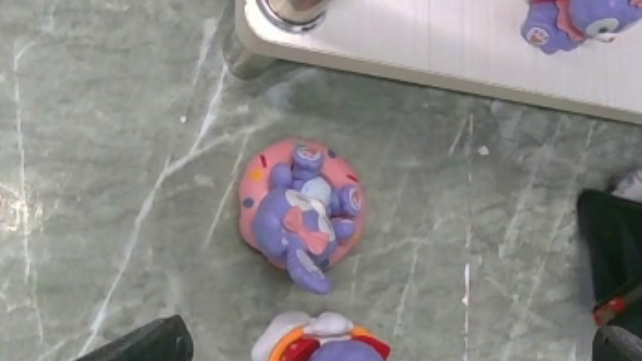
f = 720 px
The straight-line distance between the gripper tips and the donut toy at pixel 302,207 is 16.3 centimeters.
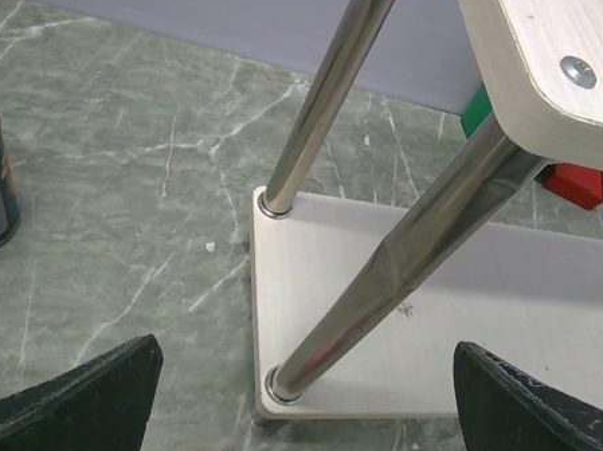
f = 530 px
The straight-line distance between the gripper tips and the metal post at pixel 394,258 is 9.3 centimeters.
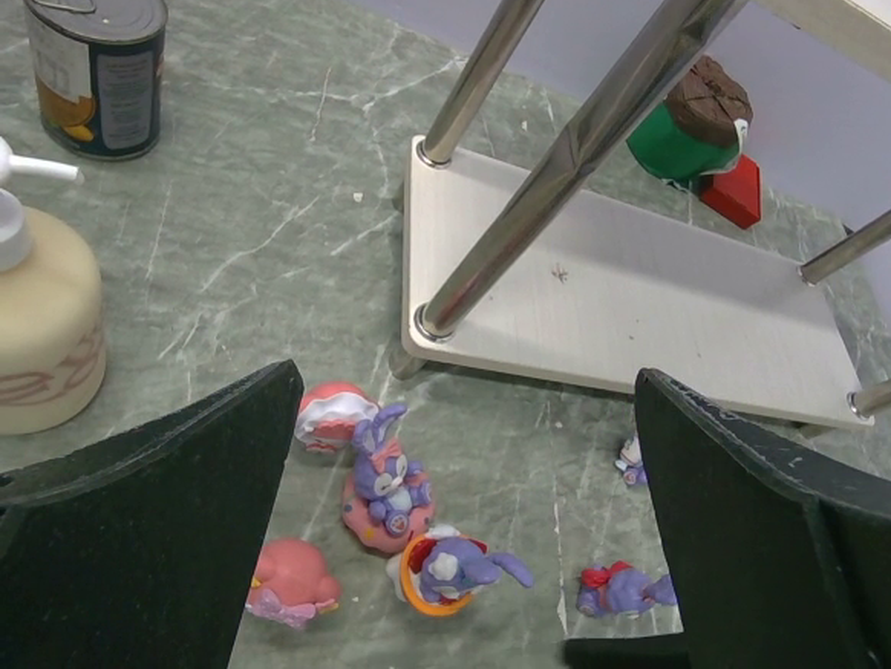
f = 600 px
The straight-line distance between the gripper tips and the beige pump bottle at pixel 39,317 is 21.0 centimeters.
